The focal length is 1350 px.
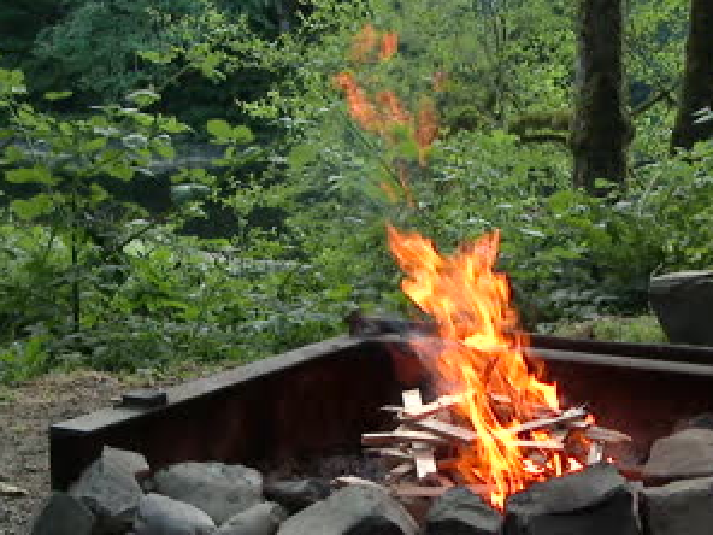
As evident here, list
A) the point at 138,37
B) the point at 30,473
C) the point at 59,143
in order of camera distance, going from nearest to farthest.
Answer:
the point at 30,473
the point at 59,143
the point at 138,37

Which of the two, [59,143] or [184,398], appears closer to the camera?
[184,398]

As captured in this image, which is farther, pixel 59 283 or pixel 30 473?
pixel 59 283

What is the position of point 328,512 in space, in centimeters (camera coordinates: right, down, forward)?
(-6, 54, 300)

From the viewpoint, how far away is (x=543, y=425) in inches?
140

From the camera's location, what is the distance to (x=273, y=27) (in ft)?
111

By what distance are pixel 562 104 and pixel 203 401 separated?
13601mm

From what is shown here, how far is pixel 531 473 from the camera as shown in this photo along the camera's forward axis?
3508 mm

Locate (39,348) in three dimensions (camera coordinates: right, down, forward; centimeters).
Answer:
(-133, 34, 565)

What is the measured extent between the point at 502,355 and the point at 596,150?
4.86 metres

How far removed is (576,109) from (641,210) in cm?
201

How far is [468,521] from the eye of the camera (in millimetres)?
2886

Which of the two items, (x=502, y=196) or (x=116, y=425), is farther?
(x=502, y=196)

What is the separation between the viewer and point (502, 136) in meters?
7.72

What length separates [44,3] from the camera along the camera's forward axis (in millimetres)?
35428

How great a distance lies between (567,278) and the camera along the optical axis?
22.1ft

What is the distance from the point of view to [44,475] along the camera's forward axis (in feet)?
13.2

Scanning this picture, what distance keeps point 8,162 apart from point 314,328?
1513 millimetres

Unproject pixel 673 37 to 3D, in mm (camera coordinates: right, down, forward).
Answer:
(4943, -3594, 21046)

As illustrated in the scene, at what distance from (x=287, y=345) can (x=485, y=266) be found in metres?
1.74

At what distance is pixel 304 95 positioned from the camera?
1846 cm

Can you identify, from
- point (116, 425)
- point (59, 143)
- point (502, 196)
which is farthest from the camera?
point (502, 196)

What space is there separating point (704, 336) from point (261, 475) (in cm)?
215
